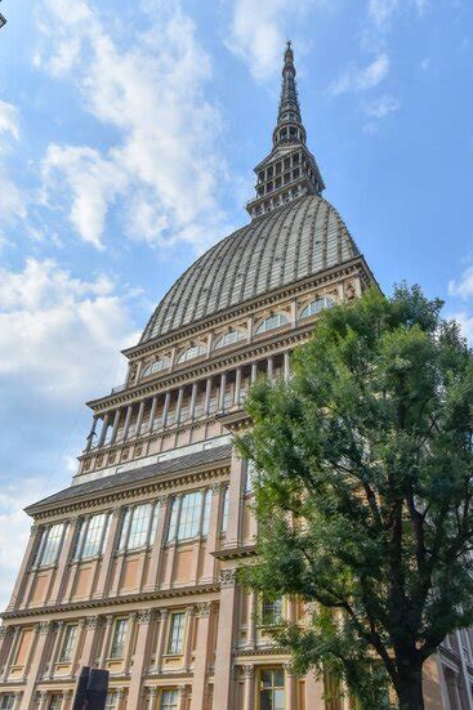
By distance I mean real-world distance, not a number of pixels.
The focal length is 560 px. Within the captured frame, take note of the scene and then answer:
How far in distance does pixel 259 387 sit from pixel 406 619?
336 inches

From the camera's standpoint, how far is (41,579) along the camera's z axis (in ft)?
120

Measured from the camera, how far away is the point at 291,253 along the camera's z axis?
2070 inches

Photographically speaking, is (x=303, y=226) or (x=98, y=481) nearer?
(x=98, y=481)

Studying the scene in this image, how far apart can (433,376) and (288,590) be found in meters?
7.50

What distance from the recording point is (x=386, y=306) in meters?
19.0

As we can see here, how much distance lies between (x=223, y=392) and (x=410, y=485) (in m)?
27.3

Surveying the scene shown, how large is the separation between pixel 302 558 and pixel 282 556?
569 mm

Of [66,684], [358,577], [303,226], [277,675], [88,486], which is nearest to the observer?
[358,577]

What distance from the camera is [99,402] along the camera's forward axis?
49644 millimetres

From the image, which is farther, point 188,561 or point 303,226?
point 303,226

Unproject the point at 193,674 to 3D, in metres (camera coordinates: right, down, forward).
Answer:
(-2.03, 15.22, 25.88)

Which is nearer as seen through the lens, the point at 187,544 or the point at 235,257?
the point at 187,544

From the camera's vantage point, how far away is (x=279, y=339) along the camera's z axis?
4072cm

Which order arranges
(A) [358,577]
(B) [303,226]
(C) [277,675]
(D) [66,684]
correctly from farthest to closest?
(B) [303,226] → (D) [66,684] → (C) [277,675] → (A) [358,577]

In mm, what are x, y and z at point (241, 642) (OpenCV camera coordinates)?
(230, 12843, 24317)

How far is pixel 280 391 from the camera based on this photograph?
59.4 ft

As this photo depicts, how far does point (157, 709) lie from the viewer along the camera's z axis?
87.0ft

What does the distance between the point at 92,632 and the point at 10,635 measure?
7714mm

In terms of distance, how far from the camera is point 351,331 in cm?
1775

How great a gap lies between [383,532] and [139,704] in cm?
1914

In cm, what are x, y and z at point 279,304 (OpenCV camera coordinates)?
(348, -408, 4566)

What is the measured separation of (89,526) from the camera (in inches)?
1450
